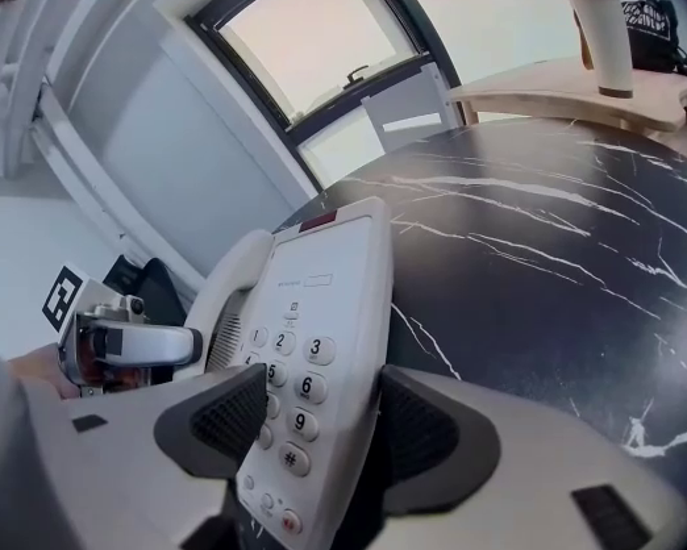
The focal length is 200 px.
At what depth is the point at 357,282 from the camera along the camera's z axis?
0.101m

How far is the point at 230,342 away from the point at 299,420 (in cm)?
8.9

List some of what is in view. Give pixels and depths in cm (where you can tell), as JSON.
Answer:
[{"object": "pale tumbler", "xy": [596, 26]}, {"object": "keypad", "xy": [299, 382], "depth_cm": 9.3}, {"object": "wooden side table", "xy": [534, 98]}, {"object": "black bag", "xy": [652, 19]}]

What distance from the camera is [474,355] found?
0.098m

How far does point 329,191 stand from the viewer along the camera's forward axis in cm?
45.2

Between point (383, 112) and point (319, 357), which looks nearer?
point (319, 357)

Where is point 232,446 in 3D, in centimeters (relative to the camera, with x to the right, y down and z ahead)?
(-4.3, 6.9, 5.8)

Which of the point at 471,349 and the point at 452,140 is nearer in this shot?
the point at 471,349

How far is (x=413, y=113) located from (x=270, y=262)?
1.841 ft

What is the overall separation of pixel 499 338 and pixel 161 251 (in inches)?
42.86

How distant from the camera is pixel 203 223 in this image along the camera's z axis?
793 mm

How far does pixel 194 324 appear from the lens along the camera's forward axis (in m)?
0.123

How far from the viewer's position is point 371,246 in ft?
0.347

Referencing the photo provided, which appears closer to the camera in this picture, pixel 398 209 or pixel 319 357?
pixel 319 357

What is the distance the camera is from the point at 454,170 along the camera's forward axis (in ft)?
0.774

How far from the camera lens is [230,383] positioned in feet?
0.208

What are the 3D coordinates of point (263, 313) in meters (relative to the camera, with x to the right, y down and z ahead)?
(-0.050, 0.025, 0.117)

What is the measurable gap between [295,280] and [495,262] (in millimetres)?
140
